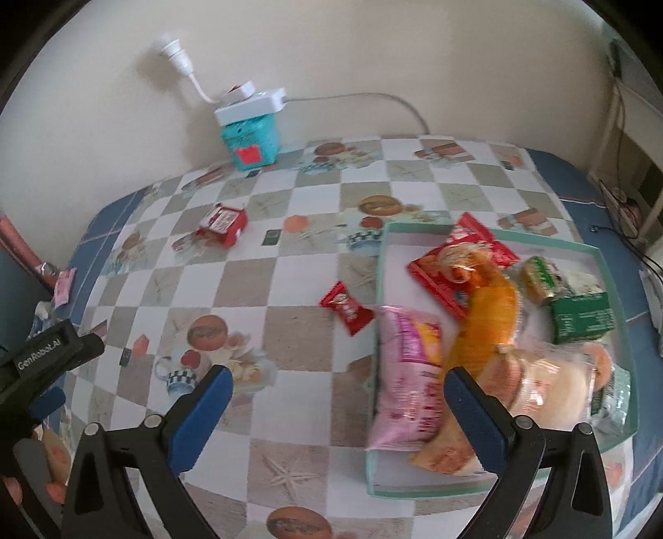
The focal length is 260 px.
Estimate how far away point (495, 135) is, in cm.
35.7
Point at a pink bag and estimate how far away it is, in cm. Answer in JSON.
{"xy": [408, 373], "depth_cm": 14.7}
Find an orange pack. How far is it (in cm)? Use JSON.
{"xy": [483, 319], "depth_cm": 16.0}
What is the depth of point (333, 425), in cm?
17.8
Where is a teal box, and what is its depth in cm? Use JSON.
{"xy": [251, 141], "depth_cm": 33.6}
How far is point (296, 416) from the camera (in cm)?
18.5
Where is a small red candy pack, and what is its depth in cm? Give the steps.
Pixel: (346, 308)
Opposite edges: (328, 291), (365, 326)
Apparent size = sqrt((365 - 328)**2 + (326 - 291)**2) = 51 px
Real size ~ 4.4 cm
Depth = focal length * real size / apparent size = 260 * 4.4 / 51 = 22.4 cm
